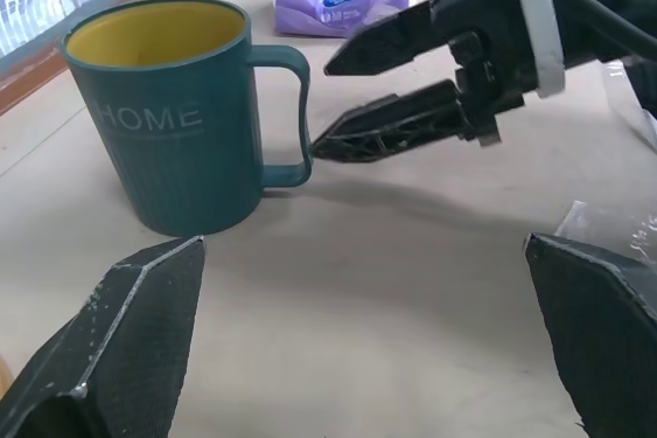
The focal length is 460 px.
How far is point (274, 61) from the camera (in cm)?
19.4
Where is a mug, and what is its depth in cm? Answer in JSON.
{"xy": [162, 68], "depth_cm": 17.2}
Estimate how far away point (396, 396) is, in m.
0.164
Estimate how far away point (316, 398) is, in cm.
16.3
